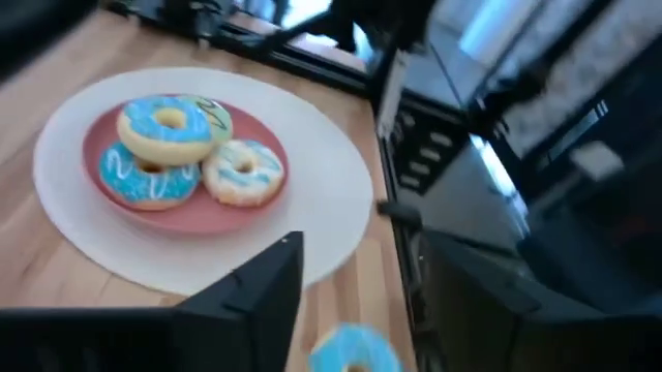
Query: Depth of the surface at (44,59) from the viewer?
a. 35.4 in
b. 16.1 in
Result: b
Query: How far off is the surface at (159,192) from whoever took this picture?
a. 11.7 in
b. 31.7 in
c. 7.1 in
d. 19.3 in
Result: a
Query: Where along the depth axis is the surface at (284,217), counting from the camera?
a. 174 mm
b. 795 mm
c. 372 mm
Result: c
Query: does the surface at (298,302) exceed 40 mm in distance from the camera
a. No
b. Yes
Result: b
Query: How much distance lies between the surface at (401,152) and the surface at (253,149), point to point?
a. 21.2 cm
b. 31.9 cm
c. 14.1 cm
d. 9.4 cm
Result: b
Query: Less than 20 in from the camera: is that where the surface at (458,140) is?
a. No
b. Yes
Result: a
